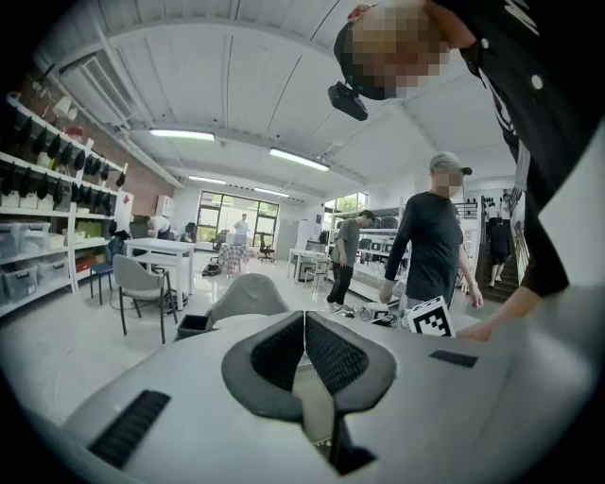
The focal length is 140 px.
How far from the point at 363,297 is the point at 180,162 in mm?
5914

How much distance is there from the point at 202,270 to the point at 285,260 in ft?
10.244

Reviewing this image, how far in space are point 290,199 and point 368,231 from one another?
3.571 meters

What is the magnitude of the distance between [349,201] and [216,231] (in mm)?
5571

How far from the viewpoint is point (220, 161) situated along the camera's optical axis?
3.334 m

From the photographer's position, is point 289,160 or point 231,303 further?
point 289,160

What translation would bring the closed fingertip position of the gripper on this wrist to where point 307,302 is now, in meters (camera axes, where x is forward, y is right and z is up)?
(2.309, 0.087, -1.058)

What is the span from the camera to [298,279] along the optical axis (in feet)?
11.225

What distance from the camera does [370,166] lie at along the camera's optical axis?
112.96 inches

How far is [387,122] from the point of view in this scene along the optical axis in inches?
60.11

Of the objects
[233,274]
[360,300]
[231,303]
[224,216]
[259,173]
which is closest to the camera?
[231,303]

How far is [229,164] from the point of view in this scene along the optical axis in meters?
3.557

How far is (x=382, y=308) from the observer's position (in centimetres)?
186.7

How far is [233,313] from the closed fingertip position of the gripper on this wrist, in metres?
0.897

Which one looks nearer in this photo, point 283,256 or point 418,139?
point 418,139

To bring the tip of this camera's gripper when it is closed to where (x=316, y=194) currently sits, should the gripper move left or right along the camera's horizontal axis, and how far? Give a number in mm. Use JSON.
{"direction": "right", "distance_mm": 492}

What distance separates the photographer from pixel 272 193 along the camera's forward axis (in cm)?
486.7

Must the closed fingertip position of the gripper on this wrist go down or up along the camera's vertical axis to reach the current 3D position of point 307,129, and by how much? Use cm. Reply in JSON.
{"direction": "up", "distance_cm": 192.8}

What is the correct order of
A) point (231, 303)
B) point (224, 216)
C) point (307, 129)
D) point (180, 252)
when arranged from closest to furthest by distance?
point (231, 303) → point (180, 252) → point (307, 129) → point (224, 216)

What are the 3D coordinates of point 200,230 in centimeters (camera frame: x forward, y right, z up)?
(461.7, -376.2, 36.7)

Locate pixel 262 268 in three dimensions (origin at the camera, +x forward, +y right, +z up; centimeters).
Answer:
(416.8, -121.3, -87.7)

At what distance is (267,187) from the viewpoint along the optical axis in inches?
187.57

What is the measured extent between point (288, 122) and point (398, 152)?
6.709ft

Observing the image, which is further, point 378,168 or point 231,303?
point 378,168

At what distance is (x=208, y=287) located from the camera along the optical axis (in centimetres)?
223.9

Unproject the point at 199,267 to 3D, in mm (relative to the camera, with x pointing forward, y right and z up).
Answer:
(3152, -2624, -718)

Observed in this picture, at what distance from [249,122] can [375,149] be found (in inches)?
91.54
